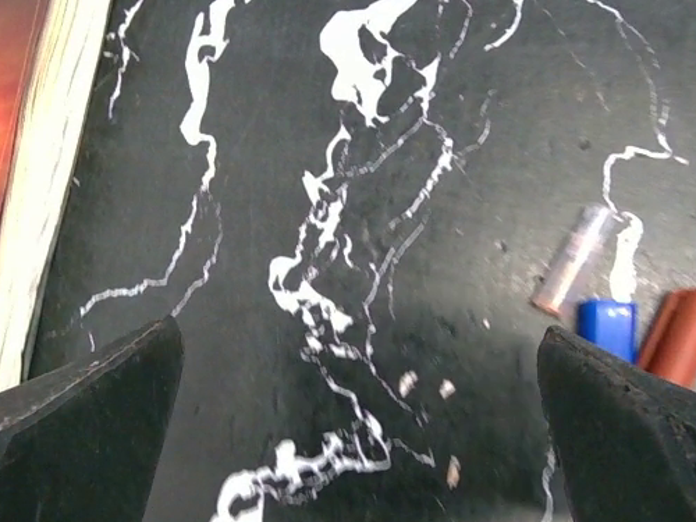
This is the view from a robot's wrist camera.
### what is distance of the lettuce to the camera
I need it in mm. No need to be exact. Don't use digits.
no lettuce in this image

